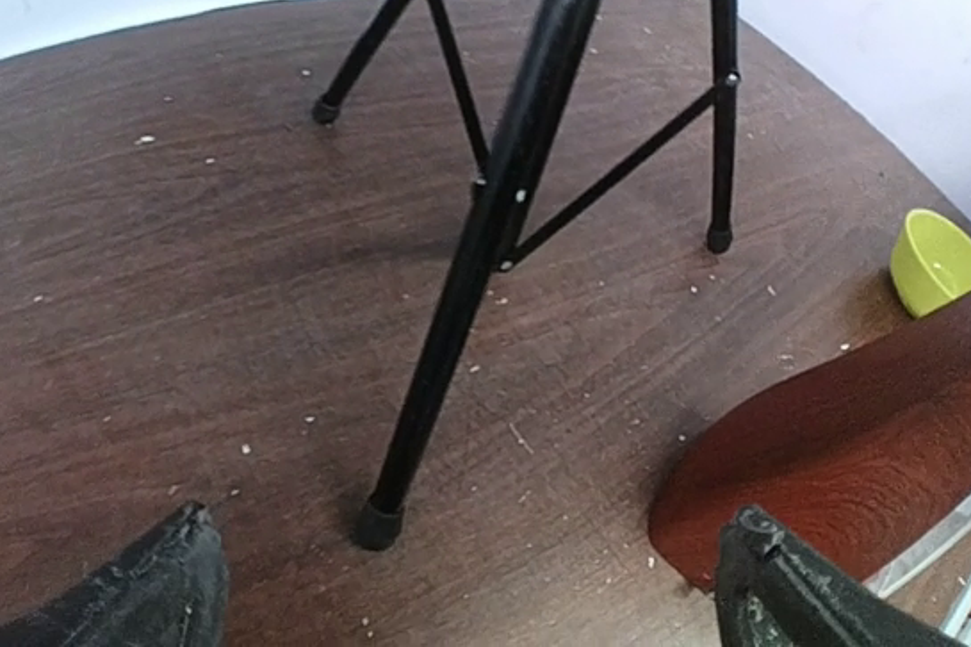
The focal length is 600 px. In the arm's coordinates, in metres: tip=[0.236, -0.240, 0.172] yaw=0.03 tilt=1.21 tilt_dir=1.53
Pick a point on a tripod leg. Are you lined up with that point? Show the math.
Tripod leg: pixel (569, 4)
Going straight down, the gripper lands at: (393, 642)
Error right in the picture: about 0.019 m
Error up in the picture: about 0.131 m
Picture right, in the arm's axes = (cos(yaw), sin(yaw)) = (cos(0.03), sin(0.03)) = (1.000, 0.030)
Picture up, in the arm's axes = (-sin(yaw), cos(yaw)) = (-0.030, 1.000)
Move = error right * picture right + error up * picture up = 0.019 * (1.000, 0.030) + 0.131 * (-0.030, 1.000) = (0.015, 0.132) m
Target = tip + move = (0.236, -0.240) + (0.015, 0.132) = (0.251, -0.108) m
Distance to move = sqrt(0.015^2 + 0.132^2) = 0.133 m
Lined up (within 0.02 m)? 0.133 >= 0.02, so no
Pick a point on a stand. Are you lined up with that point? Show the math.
Stand: pixel (510, 166)
Going straight down, the gripper lands at: (393, 642)
Error right in the picture: about 0.011 m
Error up in the picture: about 0.110 m
Picture right, in the arm's axes = (cos(yaw), sin(yaw)) = (cos(0.03), sin(0.03)) = (1.000, 0.030)
Picture up, in the arm's axes = (-sin(yaw), cos(yaw)) = (-0.030, 1.000)
Move = error right * picture right + error up * picture up = 0.011 * (1.000, 0.030) + 0.110 * (-0.030, 1.000) = (0.008, 0.110) m
Target = tip + move = (0.236, -0.240) + (0.008, 0.110) = (0.244, -0.130) m
Distance to move = sqrt(0.008^2 + 0.110^2) = 0.110 m
Lined up (within 0.02 m)? 0.110 >= 0.02, so no
